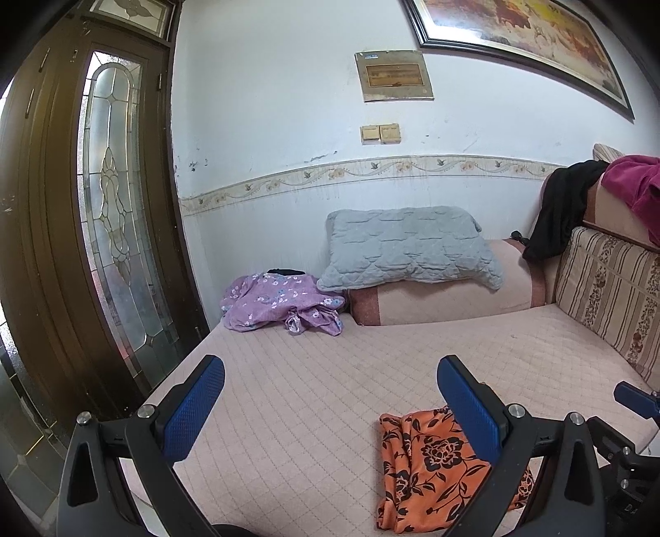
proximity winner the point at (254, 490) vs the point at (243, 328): The point at (254, 490).
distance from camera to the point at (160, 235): 99.1 cm.
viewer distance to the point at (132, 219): 81.6 cm.
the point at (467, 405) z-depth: 7.7 cm.
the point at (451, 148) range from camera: 90.5 cm.
